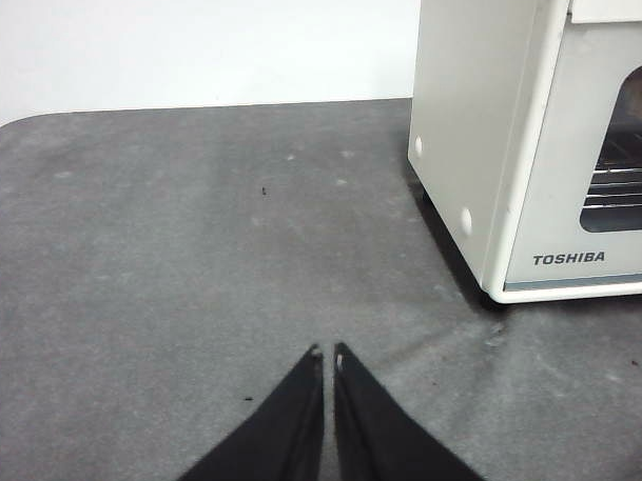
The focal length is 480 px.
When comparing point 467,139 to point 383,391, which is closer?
point 383,391

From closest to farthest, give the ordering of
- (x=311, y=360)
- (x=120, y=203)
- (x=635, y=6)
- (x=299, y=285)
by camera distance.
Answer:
(x=311, y=360)
(x=635, y=6)
(x=299, y=285)
(x=120, y=203)

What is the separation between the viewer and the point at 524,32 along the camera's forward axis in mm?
212

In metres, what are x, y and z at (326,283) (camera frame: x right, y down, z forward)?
(0.004, 0.031, 0.342)

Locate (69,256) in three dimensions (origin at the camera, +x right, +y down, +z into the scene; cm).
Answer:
(-19.7, 1.2, 38.0)

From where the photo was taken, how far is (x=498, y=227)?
0.257 metres

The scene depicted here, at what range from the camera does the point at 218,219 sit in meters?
0.424

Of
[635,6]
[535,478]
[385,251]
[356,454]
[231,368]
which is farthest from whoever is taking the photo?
[385,251]

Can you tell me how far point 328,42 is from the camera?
665mm

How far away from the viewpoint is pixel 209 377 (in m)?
0.273

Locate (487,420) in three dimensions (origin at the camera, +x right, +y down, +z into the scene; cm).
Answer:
(8.5, 9.2, 24.2)

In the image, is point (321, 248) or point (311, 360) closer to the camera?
point (311, 360)

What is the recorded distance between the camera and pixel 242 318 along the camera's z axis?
314 mm

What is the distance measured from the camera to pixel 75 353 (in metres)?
0.291

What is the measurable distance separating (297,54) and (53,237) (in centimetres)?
41.4

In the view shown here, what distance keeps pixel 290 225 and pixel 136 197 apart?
0.529 feet

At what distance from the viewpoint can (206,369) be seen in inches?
10.92

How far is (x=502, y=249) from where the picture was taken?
25.9 cm

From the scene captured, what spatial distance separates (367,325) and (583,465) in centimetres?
13.4

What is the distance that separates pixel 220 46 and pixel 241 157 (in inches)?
8.21

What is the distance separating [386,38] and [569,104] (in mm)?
505

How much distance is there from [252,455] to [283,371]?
0.207m

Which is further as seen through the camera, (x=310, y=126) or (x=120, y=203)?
(x=310, y=126)
